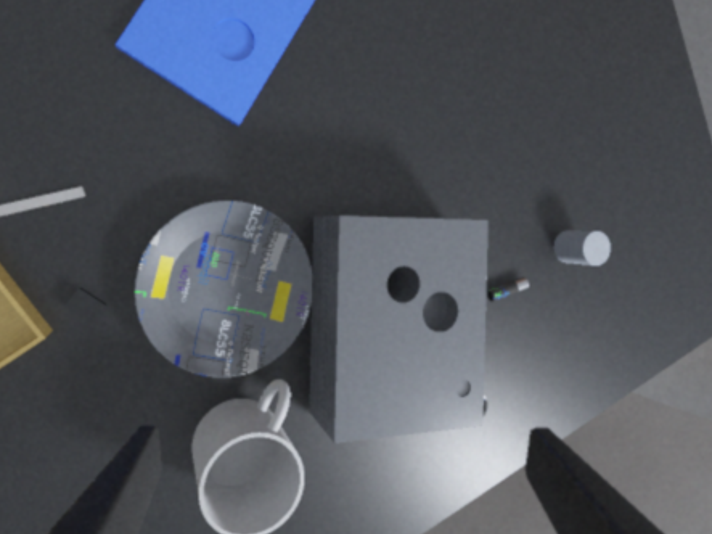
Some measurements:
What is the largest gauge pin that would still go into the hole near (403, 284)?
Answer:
3 cm
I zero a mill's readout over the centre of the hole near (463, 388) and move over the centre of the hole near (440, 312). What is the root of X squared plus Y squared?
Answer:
8 cm
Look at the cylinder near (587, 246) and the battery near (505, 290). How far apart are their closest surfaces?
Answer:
6 cm
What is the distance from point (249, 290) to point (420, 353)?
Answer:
17 cm
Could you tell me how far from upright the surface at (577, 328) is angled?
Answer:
90 deg
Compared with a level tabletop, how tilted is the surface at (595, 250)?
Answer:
0 deg
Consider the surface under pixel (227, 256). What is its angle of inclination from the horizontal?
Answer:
0 deg
